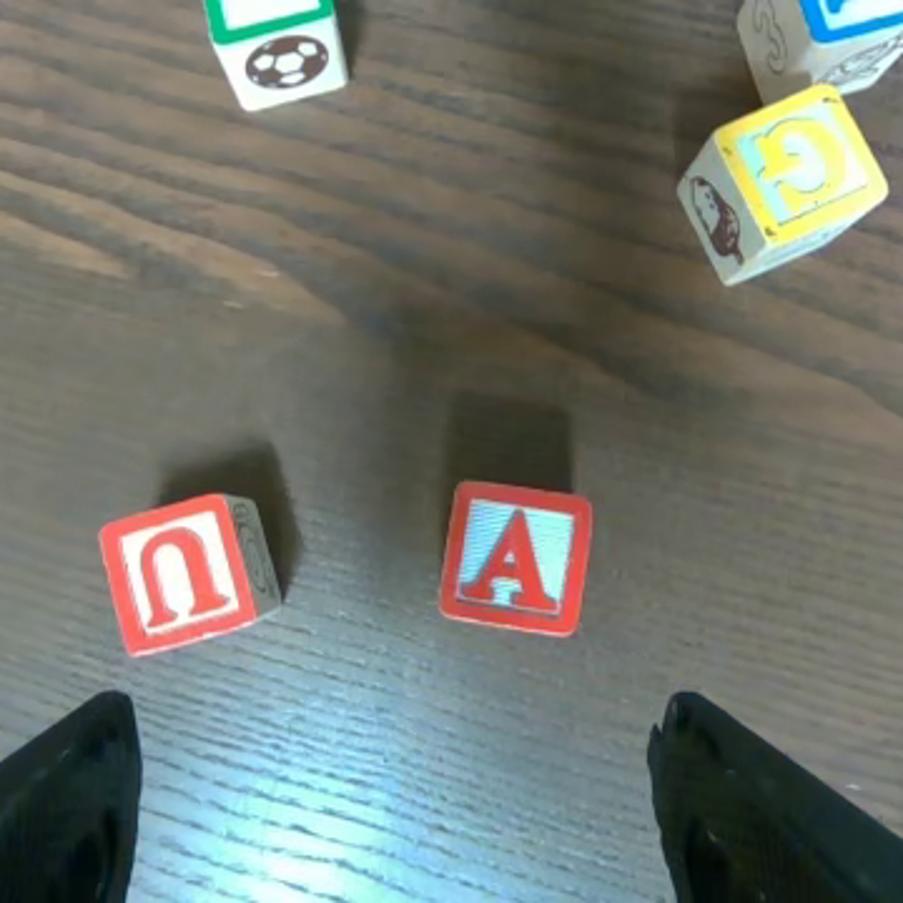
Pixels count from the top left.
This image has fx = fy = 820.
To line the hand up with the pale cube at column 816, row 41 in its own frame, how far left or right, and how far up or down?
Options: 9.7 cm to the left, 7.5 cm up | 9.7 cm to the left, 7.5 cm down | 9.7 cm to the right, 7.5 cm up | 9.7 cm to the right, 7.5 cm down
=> 9.7 cm to the right, 7.5 cm up
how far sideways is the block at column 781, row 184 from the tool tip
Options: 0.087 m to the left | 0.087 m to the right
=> 0.087 m to the right
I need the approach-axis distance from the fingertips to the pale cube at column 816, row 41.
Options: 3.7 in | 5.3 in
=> 5.3 in
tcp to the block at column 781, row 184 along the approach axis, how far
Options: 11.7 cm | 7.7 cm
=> 11.7 cm
